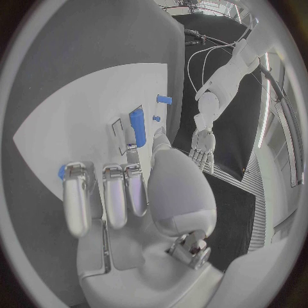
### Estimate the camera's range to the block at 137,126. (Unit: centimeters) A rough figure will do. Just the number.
16

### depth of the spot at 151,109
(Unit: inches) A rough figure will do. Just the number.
9

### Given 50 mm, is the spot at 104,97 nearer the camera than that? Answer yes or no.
No

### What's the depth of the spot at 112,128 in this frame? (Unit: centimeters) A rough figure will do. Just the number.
13

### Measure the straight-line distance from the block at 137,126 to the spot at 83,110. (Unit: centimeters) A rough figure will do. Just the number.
9

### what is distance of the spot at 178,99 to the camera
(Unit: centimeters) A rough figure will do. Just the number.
53

